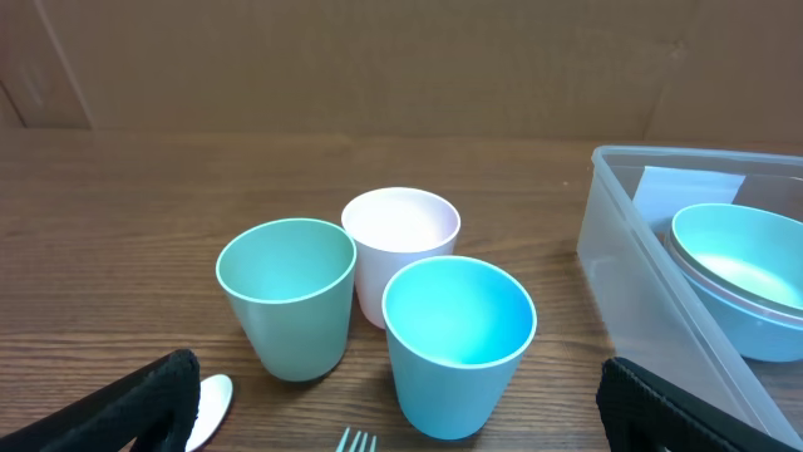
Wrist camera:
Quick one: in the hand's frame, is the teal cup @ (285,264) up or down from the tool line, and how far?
0.071 m down
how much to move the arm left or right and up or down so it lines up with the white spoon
0.114 m to the left, 0.126 m down
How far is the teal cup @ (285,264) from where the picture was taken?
0.274 m
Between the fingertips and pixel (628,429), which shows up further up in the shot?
the fingertips
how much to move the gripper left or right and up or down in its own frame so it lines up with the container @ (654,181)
0.207 m to the right, 0.040 m down
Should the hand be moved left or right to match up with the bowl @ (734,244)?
right
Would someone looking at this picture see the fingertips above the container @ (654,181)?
nope
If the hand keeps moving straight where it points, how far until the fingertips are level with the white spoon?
0.109 m
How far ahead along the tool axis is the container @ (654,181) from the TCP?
0.245 m
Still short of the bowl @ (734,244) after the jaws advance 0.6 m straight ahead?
nope
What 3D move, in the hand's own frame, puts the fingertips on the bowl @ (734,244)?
0.277 m to the right, 0.088 m down, 0.226 m forward
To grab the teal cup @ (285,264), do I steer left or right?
left
